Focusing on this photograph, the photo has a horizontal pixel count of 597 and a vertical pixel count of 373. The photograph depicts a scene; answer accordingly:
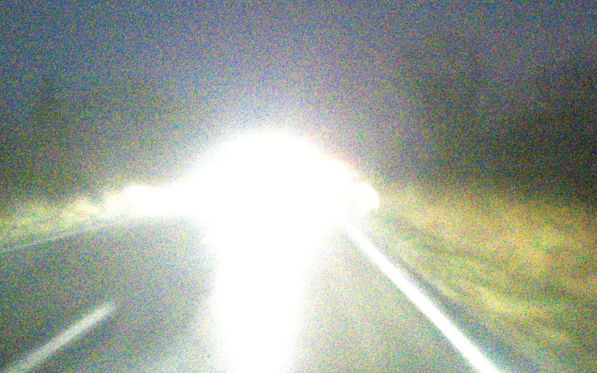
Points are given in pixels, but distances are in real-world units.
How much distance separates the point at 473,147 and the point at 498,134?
882 millimetres

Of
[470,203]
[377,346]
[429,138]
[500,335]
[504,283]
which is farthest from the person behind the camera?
[429,138]

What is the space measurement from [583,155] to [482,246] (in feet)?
13.5

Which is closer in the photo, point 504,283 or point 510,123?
point 504,283

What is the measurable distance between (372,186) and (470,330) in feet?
72.0

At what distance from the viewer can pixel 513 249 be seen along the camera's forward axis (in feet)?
47.8

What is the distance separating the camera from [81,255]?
12.8 metres

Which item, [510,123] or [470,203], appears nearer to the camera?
[510,123]

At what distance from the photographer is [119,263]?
12128mm

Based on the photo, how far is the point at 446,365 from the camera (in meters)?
5.74

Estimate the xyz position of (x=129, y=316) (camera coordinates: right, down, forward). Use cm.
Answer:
(-181, 133, 751)

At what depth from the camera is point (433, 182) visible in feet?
91.1

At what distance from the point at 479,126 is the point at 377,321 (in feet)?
42.6

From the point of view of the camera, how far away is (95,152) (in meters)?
32.9

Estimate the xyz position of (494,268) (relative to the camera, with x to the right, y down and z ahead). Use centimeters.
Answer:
(344, 138, 1221)

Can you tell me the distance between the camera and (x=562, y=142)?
13.9 meters

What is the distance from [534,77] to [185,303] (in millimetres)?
13720

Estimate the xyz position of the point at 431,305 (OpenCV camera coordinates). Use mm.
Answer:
(1610, 1370, 8405)

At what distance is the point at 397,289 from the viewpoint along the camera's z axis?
9.37 metres

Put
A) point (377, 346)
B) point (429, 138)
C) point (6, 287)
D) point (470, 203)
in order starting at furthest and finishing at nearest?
point (429, 138), point (470, 203), point (6, 287), point (377, 346)

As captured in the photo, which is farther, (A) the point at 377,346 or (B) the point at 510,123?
(B) the point at 510,123

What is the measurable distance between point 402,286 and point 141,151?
40.7 metres

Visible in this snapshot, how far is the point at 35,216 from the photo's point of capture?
956 inches
